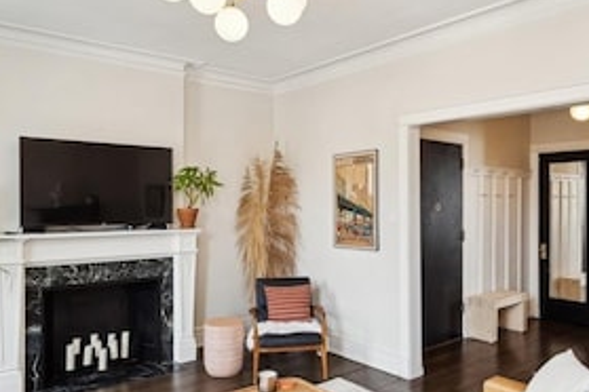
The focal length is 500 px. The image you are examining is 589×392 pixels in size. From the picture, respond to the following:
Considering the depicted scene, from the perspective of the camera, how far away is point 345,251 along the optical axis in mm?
4863

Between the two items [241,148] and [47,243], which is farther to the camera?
[241,148]

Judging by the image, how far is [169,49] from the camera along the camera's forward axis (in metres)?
4.61

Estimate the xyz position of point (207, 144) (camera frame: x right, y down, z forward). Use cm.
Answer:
(-86, -53, 532)

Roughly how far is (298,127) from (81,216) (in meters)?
2.30

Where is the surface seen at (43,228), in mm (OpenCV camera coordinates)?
(-1977, 267, 4202)

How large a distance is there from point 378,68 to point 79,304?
11.0 feet

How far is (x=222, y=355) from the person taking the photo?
436 centimetres

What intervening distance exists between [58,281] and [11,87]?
159 centimetres

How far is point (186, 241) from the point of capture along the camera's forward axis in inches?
186

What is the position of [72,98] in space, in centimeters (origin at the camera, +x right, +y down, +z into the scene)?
(-184, -83, 445)

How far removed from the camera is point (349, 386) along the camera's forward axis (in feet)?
13.0

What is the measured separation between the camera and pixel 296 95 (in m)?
5.44

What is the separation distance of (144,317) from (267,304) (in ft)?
3.73

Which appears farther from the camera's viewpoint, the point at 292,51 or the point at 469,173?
the point at 469,173

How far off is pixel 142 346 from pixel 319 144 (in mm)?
2571

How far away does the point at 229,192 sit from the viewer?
215 inches

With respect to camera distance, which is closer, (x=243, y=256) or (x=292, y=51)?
(x=292, y=51)

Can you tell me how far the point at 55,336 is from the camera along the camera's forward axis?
439cm

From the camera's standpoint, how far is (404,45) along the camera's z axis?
4.21m

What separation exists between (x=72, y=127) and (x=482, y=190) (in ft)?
13.8
